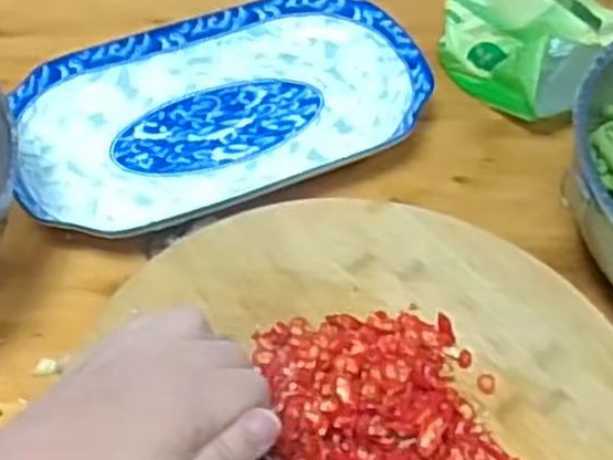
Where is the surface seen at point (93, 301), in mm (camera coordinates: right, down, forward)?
(-129, 43, 510)

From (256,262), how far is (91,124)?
16.1 cm

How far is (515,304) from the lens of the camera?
0.507m

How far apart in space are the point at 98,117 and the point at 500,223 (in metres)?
0.274

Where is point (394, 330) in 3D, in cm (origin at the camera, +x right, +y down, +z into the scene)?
(4.7, 5.5, 47.8)

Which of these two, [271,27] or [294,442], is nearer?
[294,442]

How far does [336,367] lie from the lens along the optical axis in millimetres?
462

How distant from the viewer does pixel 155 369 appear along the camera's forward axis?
37.8 centimetres

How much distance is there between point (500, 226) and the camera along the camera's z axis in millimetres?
562

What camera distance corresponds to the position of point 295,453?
434 mm

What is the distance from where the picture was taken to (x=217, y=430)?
0.364 meters

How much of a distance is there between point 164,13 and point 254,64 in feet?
0.350

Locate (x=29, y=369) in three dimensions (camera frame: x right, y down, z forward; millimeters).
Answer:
(-159, 79, 481)

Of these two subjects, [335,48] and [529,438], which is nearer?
[529,438]

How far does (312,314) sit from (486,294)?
10.2 centimetres

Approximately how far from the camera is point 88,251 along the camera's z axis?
0.529 m

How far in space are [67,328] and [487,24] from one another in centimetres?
35.6

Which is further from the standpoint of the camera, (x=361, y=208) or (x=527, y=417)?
(x=361, y=208)

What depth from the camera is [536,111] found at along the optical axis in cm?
58.5

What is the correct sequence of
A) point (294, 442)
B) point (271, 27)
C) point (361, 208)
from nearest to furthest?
point (294, 442) < point (361, 208) < point (271, 27)

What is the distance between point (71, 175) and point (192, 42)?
0.449ft

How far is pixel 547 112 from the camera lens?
0.585 metres

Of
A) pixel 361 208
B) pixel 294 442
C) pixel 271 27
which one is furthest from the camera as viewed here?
pixel 271 27
